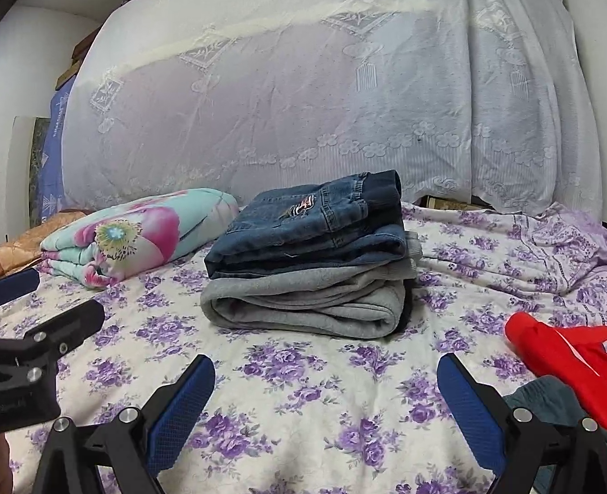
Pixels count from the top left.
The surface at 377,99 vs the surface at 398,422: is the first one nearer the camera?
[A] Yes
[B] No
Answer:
[B] No
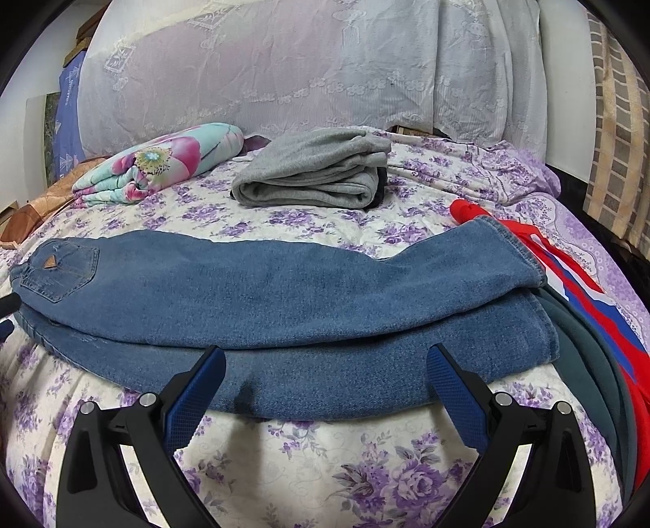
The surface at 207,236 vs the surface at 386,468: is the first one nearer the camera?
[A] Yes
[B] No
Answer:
[B] No
